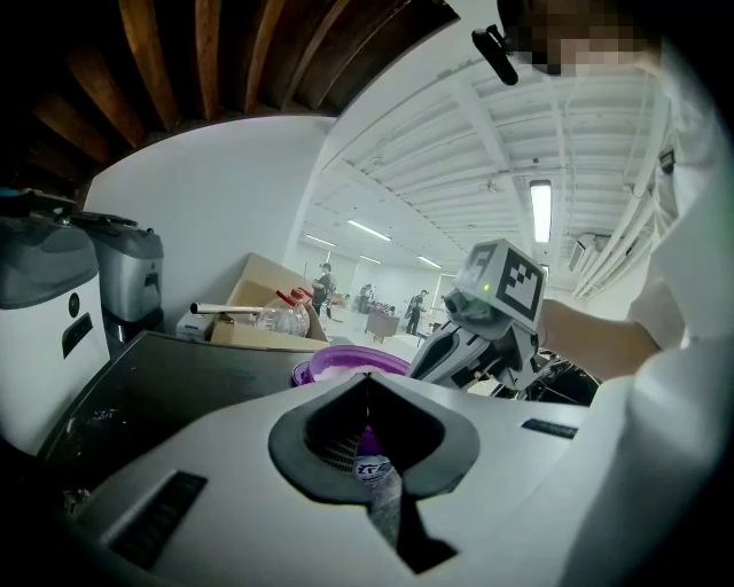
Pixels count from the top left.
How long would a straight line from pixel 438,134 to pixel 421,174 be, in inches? Roughly 27.0in.
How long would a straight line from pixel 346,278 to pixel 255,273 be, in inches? Roughly 147.4in.
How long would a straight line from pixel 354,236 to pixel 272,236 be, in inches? Roughly 132.3in.
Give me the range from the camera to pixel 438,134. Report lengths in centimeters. Roughly 123.8cm from the viewpoint.
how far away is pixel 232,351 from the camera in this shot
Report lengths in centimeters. Roughly 38.6cm.
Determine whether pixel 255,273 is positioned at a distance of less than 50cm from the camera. No
